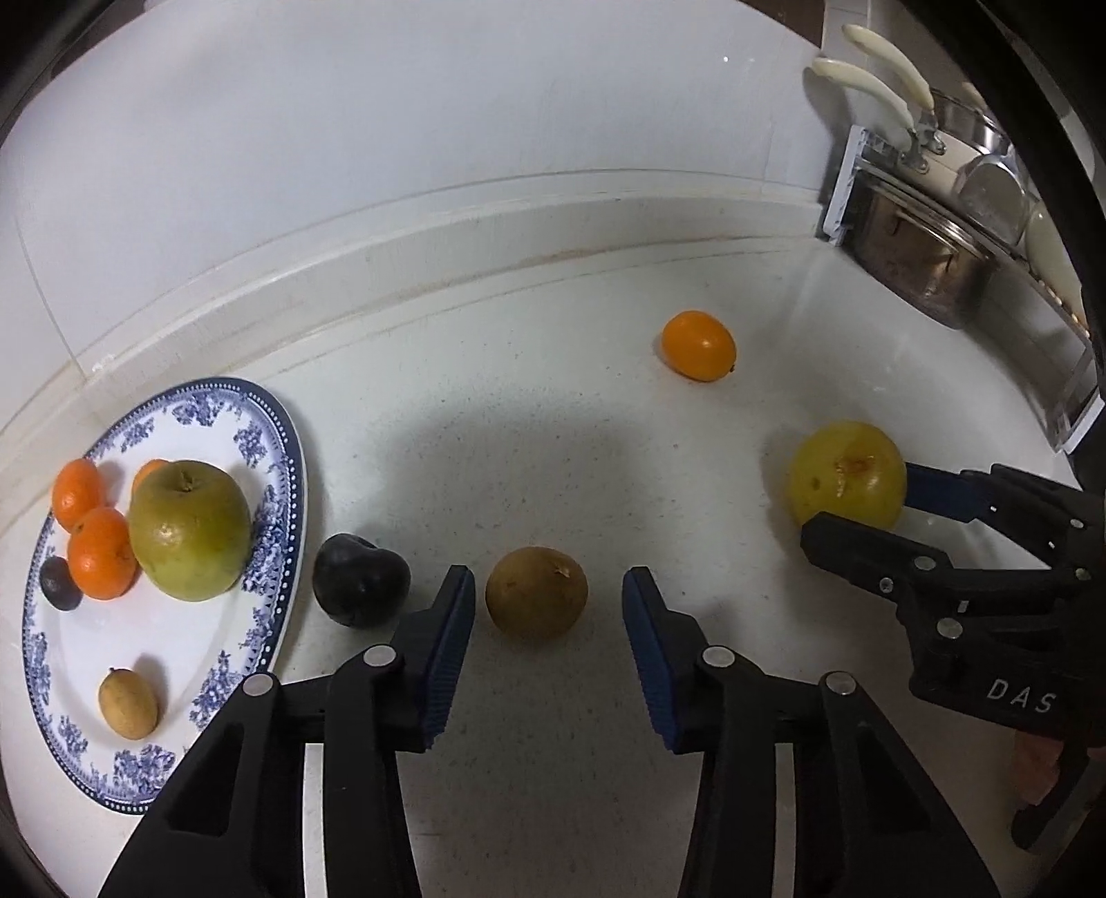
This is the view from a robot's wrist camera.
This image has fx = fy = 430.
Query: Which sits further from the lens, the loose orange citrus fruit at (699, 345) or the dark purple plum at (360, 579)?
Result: The loose orange citrus fruit, by depth.
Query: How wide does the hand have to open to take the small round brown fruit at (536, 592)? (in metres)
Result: I'd say 0.03 metres.
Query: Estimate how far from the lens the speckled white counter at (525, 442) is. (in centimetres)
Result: 17 centimetres from the camera.
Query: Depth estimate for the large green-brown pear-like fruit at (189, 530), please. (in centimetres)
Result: The camera is 9 centimetres from the large green-brown pear-like fruit at (189, 530).
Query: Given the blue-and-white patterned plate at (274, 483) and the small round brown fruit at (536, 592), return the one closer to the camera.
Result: The small round brown fruit, it seems.
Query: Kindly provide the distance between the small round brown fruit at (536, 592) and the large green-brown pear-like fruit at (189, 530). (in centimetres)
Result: About 11 centimetres apart.
